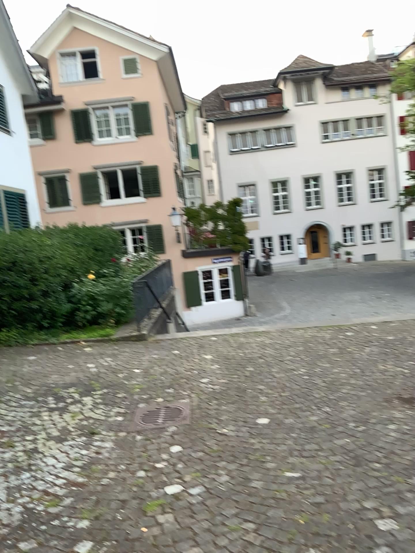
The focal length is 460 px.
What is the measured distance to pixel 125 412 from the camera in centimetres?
468

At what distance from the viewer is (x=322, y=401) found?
14.5 ft

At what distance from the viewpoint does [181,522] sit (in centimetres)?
269

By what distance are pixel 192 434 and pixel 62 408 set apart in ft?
5.64

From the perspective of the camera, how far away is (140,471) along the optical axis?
3393 mm

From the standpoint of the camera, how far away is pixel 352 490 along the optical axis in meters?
2.84

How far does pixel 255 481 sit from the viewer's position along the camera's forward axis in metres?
3.06

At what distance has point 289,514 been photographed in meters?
2.66

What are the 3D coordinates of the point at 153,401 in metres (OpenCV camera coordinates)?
(-0.59, 1.36, 4.93)

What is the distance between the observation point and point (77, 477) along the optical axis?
3.37 metres

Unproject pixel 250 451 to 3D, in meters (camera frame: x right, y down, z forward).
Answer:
(0.33, 1.36, 3.53)

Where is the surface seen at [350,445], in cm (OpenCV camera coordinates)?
(107, 128, 347)

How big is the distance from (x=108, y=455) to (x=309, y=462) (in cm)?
159

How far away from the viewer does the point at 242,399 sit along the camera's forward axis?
15.4 feet
